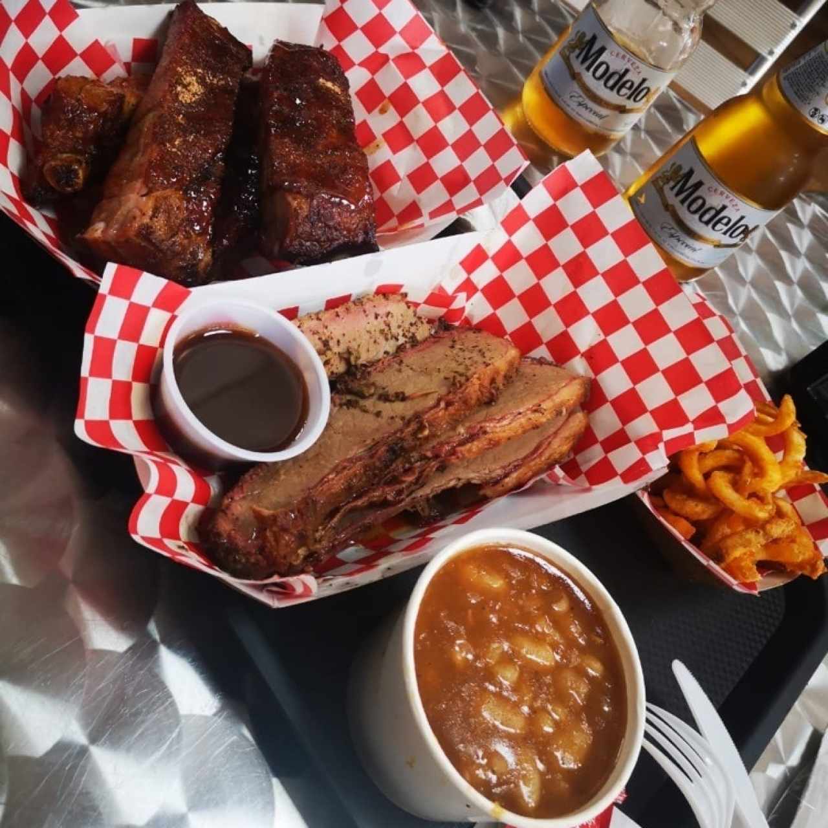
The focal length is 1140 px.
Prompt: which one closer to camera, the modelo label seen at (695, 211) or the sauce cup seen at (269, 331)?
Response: sauce cup

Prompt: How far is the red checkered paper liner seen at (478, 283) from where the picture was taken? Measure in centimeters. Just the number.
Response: 51.5

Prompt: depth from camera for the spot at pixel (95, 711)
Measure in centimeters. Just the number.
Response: 39.7

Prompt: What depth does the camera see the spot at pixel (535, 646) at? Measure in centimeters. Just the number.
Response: 40.7

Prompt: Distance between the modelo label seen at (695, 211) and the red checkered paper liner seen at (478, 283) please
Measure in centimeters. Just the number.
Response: 11.6

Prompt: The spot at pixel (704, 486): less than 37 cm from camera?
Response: No.

